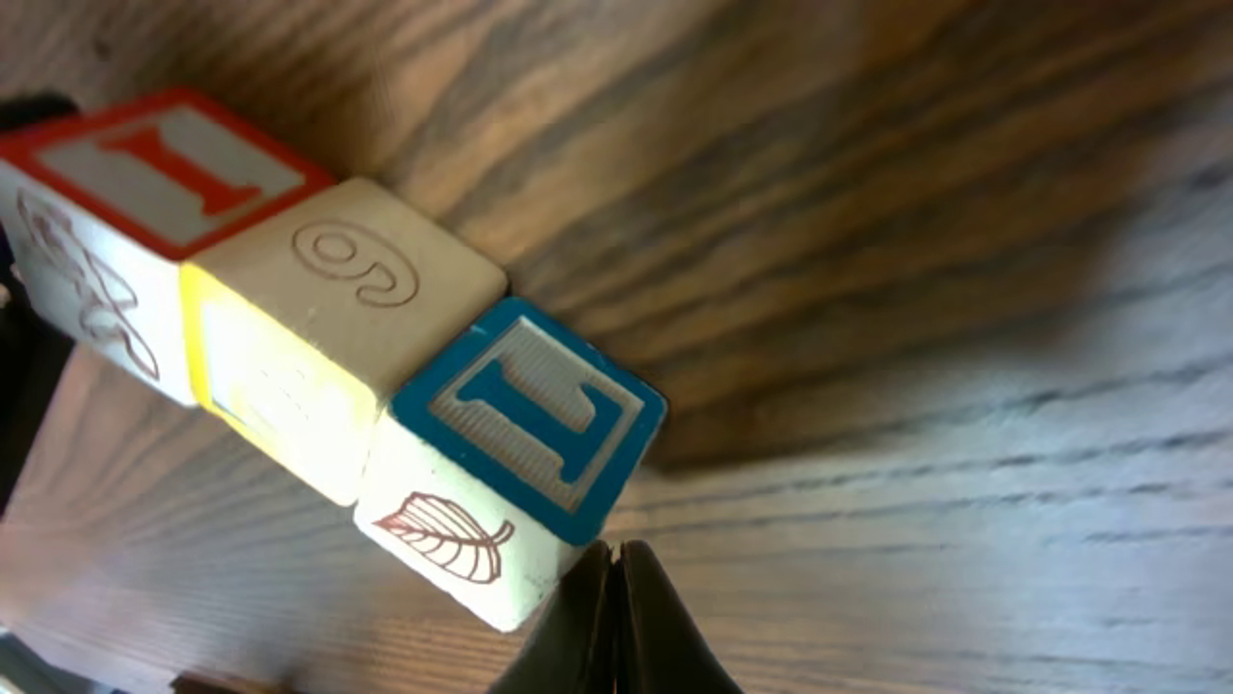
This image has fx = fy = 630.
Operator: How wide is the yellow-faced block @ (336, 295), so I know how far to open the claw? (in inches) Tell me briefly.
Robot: Side to side, the width of the yellow-faced block @ (336, 295) is about 1.1 in.
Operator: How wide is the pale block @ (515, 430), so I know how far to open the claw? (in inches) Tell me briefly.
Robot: Side to side, the width of the pale block @ (515, 430) is about 1.2 in.
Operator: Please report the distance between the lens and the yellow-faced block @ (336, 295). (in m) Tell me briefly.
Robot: From where the picture was taken, the yellow-faced block @ (336, 295) is about 0.081 m away.
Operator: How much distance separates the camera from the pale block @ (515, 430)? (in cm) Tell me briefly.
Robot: Looking through the camera, the pale block @ (515, 430) is about 8.1 cm away.
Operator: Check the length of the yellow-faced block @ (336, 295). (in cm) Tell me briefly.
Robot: The true length of the yellow-faced block @ (336, 295), not its pixel size, is 4.2 cm.
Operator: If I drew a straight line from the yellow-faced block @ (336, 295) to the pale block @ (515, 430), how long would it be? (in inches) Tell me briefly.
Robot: From the yellow-faced block @ (336, 295) to the pale block @ (515, 430) it is 1.1 in.
